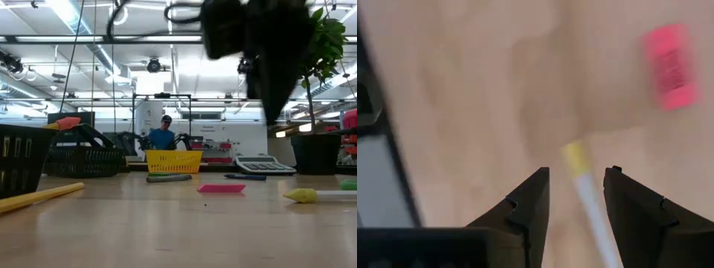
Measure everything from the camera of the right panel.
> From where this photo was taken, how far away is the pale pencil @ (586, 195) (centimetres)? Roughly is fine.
Its depth is about 19 centimetres.
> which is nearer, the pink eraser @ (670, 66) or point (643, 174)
The pink eraser @ (670, 66) is closest.
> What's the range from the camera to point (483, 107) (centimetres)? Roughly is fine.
21 centimetres from the camera.
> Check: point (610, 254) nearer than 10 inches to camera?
Yes
